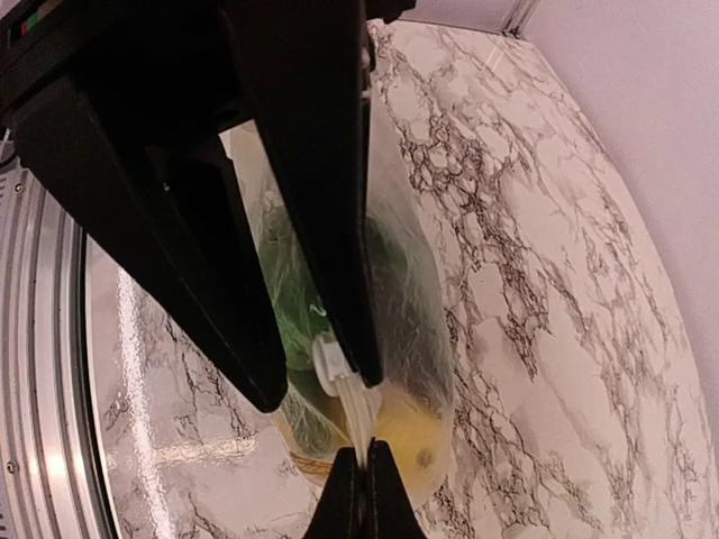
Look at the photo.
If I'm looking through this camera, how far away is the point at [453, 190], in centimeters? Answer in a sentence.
The distance between the lens and the point at [453, 190] is 40.3 cm.

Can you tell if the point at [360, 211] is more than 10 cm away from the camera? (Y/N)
N

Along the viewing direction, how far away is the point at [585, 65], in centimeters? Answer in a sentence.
The z-distance from the camera to the point at [585, 65] is 52.8 cm.

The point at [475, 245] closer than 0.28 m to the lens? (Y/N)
N

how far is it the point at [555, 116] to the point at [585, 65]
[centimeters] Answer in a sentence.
The point at [555, 116] and the point at [585, 65] are 14.9 cm apart.

